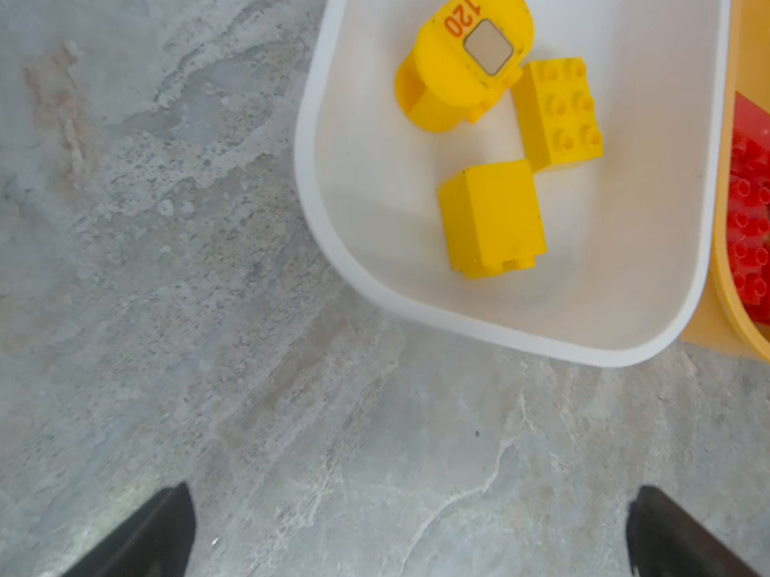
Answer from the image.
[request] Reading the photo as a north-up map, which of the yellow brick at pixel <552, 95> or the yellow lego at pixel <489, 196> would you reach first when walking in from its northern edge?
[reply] The yellow brick
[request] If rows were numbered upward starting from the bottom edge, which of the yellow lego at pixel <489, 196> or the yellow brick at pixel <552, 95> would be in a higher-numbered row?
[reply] The yellow brick
